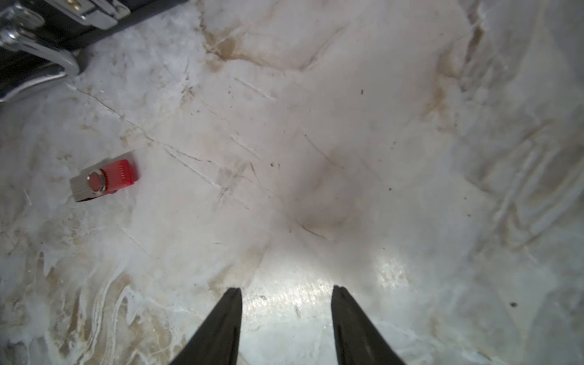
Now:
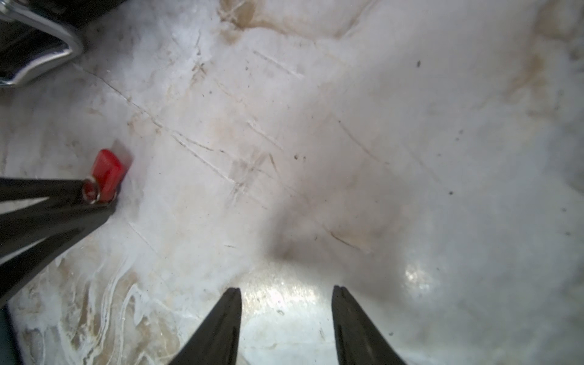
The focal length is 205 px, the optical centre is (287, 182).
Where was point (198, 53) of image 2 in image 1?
[187, 78]
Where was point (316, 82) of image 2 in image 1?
[286, 104]
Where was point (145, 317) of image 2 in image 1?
[138, 316]
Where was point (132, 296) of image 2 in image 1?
[125, 297]
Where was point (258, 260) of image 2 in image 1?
[243, 253]
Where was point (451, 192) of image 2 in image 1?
[390, 189]
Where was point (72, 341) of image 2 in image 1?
[61, 349]
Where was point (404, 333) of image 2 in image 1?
[362, 303]
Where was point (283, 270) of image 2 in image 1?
[264, 260]
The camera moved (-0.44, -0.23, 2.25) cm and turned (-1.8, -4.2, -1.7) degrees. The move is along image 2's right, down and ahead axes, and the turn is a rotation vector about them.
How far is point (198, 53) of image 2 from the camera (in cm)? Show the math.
Same point in image 1: (187, 78)
Lens distortion: small, but non-square pixels can throw off triangulation
Depth ≈ 11.6 cm
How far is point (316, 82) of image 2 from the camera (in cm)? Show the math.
Same point in image 1: (286, 104)
Lens distortion: small, but non-square pixels can throw off triangulation
Depth ≈ 9.9 cm
